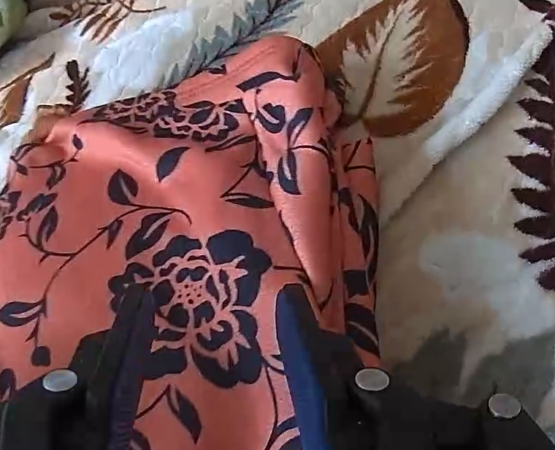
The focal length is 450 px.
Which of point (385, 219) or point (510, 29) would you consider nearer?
point (385, 219)

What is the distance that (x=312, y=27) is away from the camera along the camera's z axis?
0.310 m

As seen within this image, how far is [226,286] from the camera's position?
17.6 cm

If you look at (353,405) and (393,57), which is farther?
(393,57)

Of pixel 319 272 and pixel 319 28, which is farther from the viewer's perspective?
pixel 319 28

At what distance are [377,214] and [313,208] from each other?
5.4 cm

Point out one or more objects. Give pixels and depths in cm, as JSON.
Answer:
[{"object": "garment", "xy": [174, 246], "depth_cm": 19.4}]

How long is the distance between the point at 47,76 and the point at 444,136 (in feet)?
1.192

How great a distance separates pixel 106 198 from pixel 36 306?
0.230ft

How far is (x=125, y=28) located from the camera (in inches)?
15.61

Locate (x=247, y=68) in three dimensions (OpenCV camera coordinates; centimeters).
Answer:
(-1.6, -8.9, 24.6)

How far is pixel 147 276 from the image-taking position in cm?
19.0

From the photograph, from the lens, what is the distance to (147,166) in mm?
230

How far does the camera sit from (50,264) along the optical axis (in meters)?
0.209

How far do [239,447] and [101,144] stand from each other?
0.191 metres

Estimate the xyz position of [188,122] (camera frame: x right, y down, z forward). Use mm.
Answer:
(-50, -57, 243)

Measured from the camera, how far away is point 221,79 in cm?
25.8

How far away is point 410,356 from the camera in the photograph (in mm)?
188
